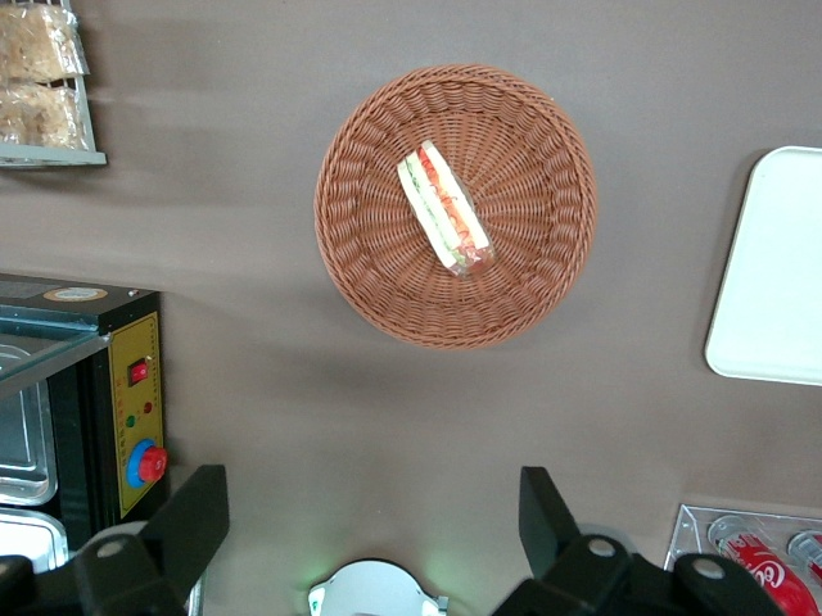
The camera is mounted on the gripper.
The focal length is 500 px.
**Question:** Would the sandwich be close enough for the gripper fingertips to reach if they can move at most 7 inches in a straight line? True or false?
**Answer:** False.

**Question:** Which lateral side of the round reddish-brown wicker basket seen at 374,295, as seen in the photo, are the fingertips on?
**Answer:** Right.

